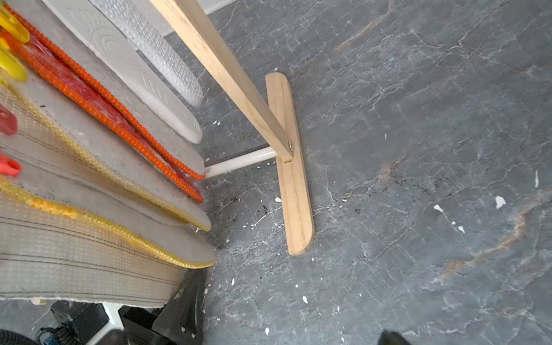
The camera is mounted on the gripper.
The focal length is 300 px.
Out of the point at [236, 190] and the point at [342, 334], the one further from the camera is the point at [236, 190].
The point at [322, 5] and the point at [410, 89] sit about 17.9 centimeters from each other.
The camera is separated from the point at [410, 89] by 34.8 centimeters.
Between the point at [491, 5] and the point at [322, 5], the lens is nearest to the point at [491, 5].
